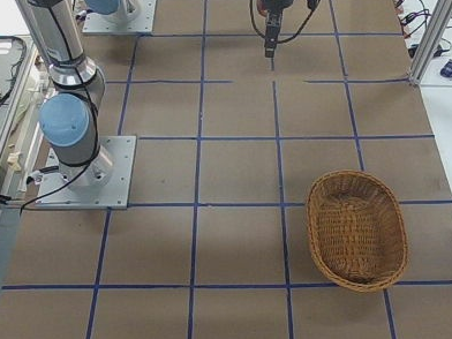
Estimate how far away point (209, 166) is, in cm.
125.2
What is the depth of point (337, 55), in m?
1.488
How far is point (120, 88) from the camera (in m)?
1.408
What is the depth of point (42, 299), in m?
1.053
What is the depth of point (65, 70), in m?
1.043
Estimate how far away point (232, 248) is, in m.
1.117
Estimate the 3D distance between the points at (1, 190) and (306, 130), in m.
1.650
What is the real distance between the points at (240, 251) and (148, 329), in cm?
30.2
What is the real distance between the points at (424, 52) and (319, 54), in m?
0.348
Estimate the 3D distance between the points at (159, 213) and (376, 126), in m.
0.722
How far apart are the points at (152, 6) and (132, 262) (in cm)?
106.6
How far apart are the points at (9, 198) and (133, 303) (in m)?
1.491
